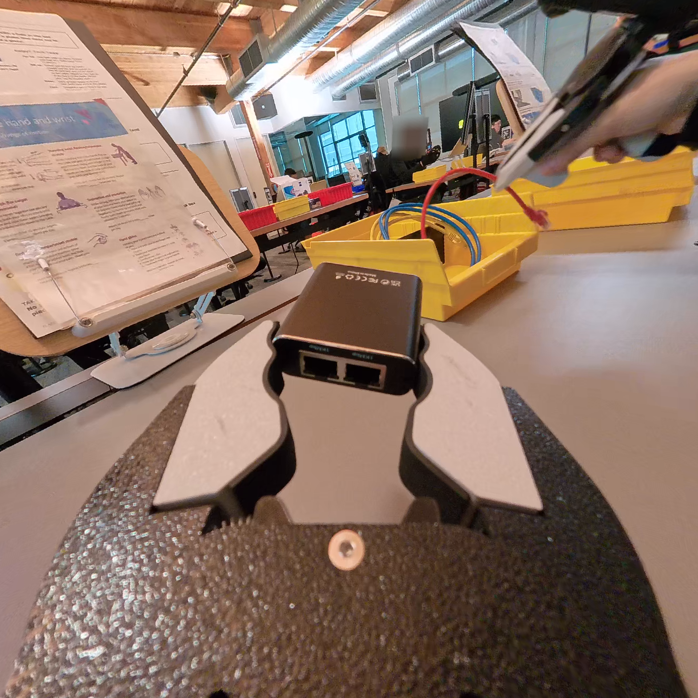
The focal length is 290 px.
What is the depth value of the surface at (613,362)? Estimated at 0.24 m.
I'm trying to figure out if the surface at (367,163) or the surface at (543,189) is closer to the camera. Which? The surface at (543,189) is closest.
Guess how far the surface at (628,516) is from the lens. The camera is 0.15 m from the surface at (628,516).
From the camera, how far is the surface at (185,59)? 4.88 m, roughly.
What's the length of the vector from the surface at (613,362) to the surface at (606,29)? Around 7.27 m, point to point.
